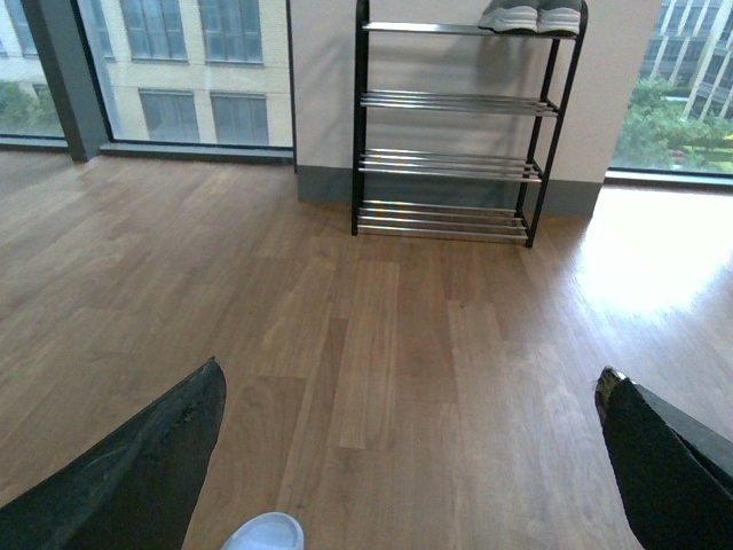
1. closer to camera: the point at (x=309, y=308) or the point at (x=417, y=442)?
the point at (x=417, y=442)
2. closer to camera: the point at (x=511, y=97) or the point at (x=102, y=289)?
the point at (x=102, y=289)
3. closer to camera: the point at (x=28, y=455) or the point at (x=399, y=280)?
the point at (x=28, y=455)
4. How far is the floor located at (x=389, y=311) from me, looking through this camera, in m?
0.965 m
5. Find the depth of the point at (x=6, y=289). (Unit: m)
1.006 m
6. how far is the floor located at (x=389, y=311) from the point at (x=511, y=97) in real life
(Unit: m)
0.703 m
